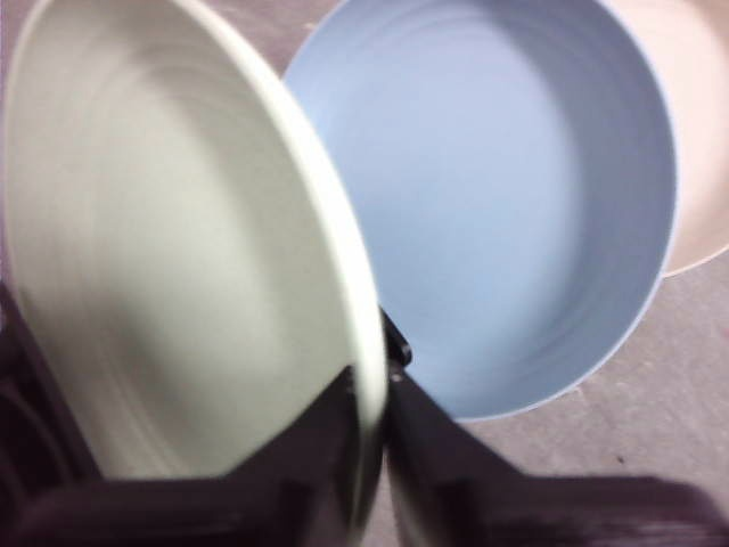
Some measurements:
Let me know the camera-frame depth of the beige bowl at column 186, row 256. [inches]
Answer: The estimated depth of the beige bowl at column 186, row 256 from the camera is 6.9 inches.
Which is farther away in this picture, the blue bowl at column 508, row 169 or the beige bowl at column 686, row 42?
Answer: Of the blue bowl at column 508, row 169 and the beige bowl at column 686, row 42, the one farther from the camera is the beige bowl.
